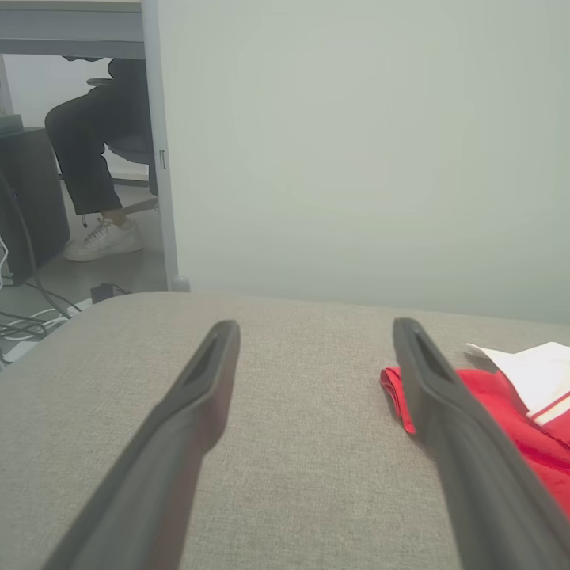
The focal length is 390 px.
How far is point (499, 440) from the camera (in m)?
0.068
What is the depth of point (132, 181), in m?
2.307
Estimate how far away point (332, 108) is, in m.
0.692
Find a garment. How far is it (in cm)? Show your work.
Position in the image: (106, 115)
Opposite edges: (94, 87), (106, 210)
Size in pixels = sqrt((106 - 94)^2 + (210 - 87)^2) = 124 px
Real size: about 45.2 cm
Distance = focal length * real size / size in pixels = 390 * 45.2 / 124 = 142.2 cm
